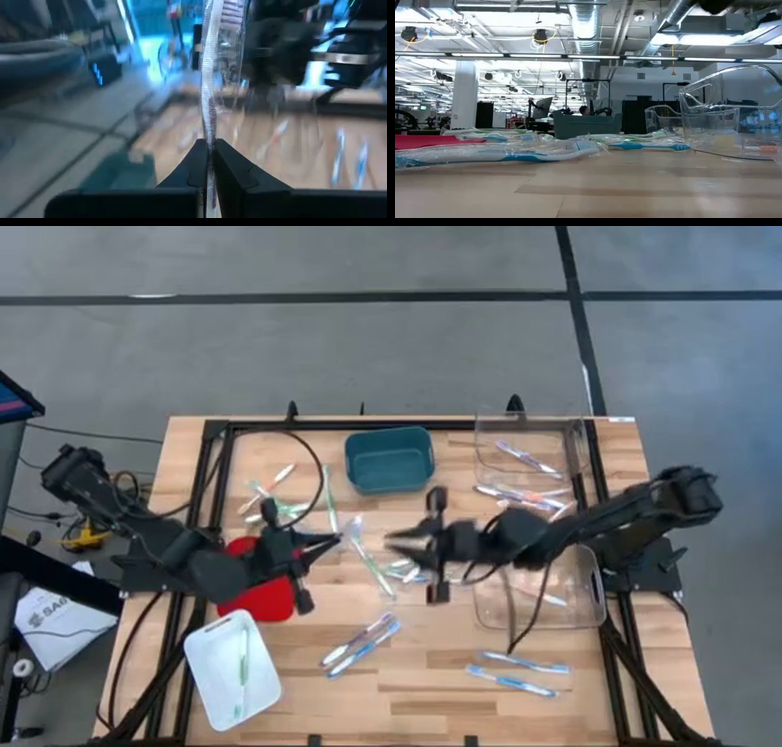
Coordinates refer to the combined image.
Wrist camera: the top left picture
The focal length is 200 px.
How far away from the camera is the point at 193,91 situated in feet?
2.882

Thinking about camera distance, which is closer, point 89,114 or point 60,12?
point 89,114

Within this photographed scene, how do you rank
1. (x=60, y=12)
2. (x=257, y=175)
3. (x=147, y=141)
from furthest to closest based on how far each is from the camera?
(x=60, y=12) > (x=147, y=141) > (x=257, y=175)

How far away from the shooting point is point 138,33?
4.372 metres

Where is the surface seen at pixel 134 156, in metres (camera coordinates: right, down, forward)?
(-0.151, 0.113, 0.492)

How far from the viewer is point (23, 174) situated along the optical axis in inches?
75.40

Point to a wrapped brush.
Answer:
(210, 91)

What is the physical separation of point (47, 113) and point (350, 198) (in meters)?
3.831

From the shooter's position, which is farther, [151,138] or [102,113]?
[102,113]

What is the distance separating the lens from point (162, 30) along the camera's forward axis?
4.243m

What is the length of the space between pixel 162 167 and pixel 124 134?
184.2cm

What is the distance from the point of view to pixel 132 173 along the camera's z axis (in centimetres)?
51.6

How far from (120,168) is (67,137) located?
229.5 centimetres

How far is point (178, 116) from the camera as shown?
74.7 centimetres

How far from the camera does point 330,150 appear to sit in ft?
1.617

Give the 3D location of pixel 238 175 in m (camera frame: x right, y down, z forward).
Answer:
(0.015, 0.022, 0.066)

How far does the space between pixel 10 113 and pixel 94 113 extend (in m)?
1.752

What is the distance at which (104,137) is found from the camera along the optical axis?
88.23 inches
